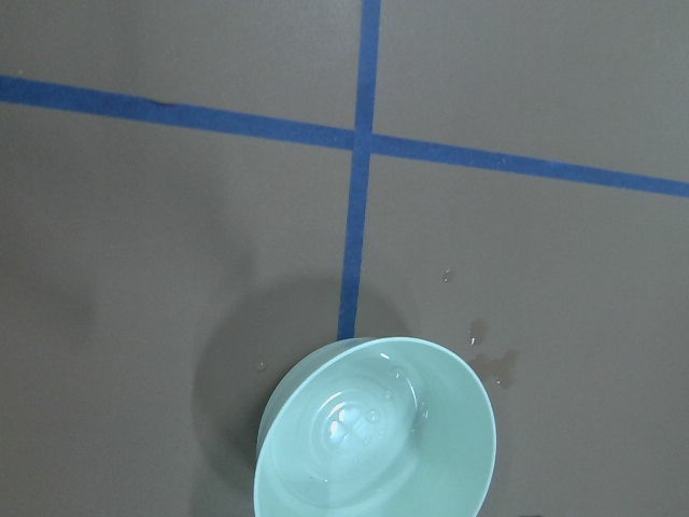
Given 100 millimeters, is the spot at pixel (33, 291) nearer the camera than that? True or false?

false

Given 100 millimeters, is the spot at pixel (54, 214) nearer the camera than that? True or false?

false

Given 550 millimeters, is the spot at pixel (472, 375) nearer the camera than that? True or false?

true

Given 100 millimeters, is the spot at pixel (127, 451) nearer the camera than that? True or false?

false

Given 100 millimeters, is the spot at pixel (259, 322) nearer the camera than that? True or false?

false

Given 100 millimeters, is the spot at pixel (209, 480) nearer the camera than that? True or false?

false

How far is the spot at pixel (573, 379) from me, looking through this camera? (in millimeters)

317 millimeters

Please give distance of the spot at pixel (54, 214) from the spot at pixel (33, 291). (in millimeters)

33 millimeters

